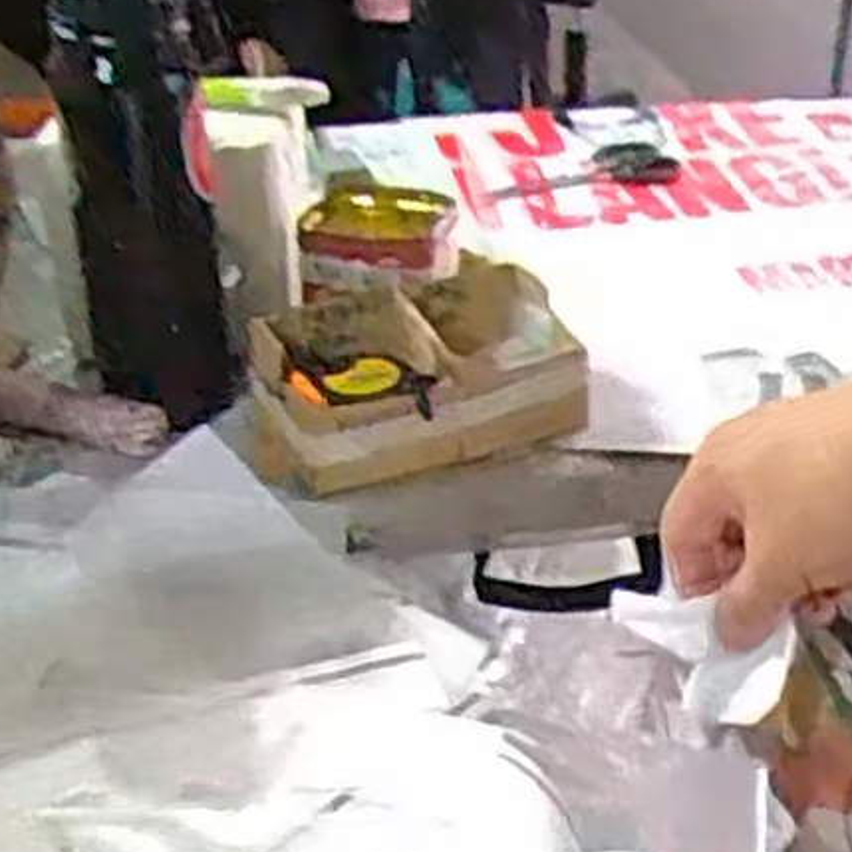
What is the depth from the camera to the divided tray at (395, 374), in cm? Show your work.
Edge pixels: (243, 416), (572, 334)
Actual size parallel to the image plane ≈ 19.9 cm
Size in the image = sqrt((572 - 243)^2 + (416 - 334)^2) = 339 px
Focal length ≈ 1470 px
Depth = focal length * actual size / size in the image = 1470 * 19.9 / 339 = 86.3 cm
